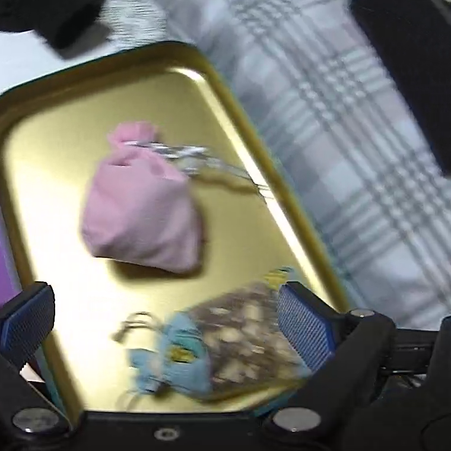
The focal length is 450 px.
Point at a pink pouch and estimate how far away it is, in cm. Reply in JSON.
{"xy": [142, 209], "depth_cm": 27.3}
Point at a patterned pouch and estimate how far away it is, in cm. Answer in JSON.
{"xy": [224, 349], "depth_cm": 24.7}
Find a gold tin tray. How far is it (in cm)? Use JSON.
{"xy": [46, 156], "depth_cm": 34.6}
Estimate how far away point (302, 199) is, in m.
0.308
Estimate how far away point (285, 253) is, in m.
0.308
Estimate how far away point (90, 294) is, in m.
0.296
